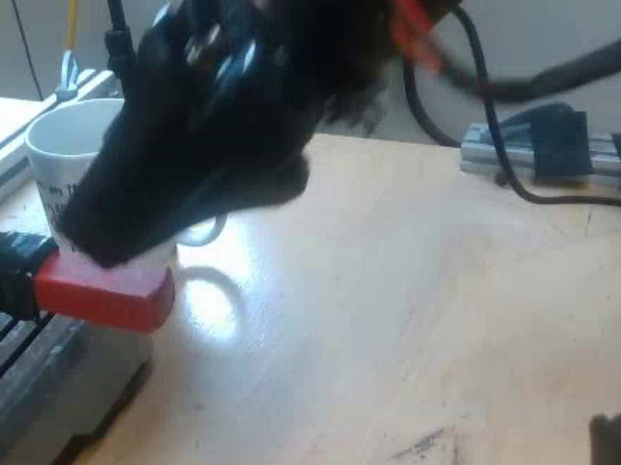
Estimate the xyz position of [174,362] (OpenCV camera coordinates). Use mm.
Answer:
(-78, 75, 483)

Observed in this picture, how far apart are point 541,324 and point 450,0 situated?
11.90 inches

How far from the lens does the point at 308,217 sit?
60.4 cm

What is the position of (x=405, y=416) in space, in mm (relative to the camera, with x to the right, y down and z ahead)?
(49, 95, 439)

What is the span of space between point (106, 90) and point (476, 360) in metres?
0.446

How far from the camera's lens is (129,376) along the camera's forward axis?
0.448m

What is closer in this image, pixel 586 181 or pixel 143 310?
pixel 143 310

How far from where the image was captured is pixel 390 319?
0.506 m

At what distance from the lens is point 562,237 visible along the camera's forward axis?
56.7 cm

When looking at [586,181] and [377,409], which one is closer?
[377,409]

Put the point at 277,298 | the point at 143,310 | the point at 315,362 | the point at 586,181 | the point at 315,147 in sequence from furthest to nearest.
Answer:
the point at 315,147 > the point at 586,181 > the point at 277,298 > the point at 315,362 > the point at 143,310

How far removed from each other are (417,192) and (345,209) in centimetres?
5.5

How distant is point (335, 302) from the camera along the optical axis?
52.2cm

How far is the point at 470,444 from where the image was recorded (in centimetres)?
42.2

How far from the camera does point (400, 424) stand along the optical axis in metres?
0.435

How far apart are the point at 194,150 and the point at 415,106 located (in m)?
1.251

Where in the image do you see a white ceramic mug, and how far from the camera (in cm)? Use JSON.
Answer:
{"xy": [68, 141], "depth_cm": 56.2}

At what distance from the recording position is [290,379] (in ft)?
1.533
